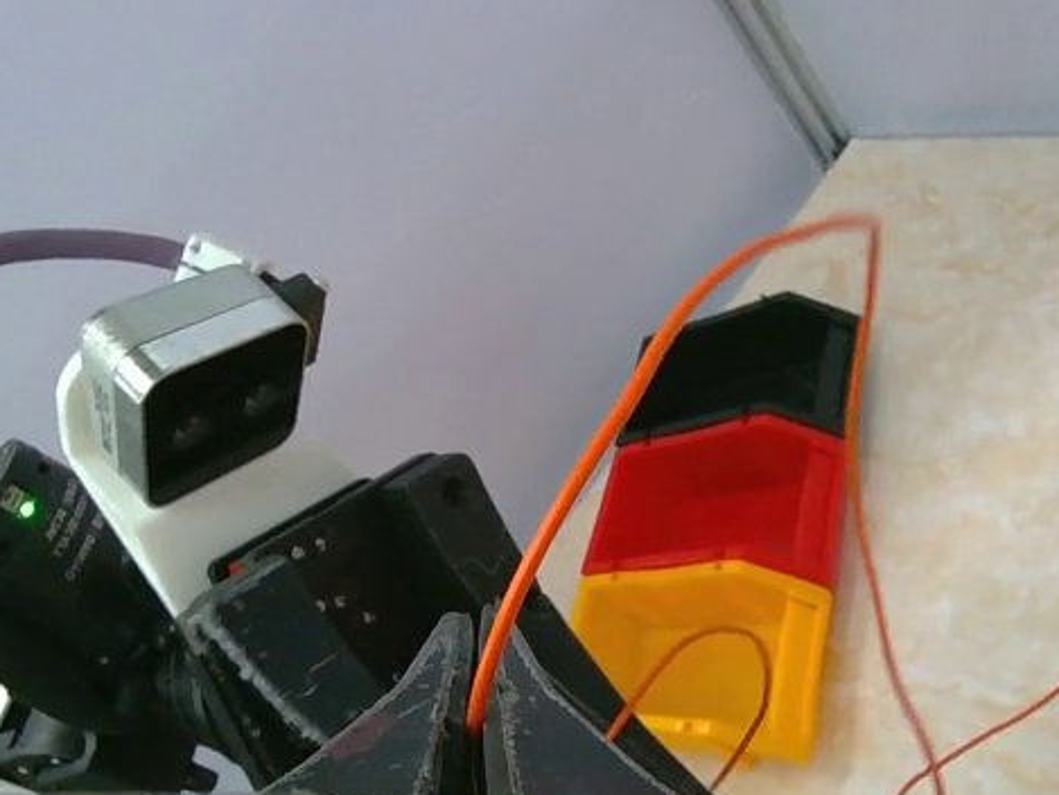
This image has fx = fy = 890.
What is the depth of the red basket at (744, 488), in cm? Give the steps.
Real size ≈ 18.5 cm
Edges: (605, 492), (844, 503)
Size in the image = √((844 - 605)² + (503 - 492)²) = 239 px
Distance from the camera = focal length · real size / size in the image = 890 · 18.5 / 239 = 68.9 cm
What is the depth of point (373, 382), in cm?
78.3
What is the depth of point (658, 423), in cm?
75.4
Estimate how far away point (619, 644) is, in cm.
68.2
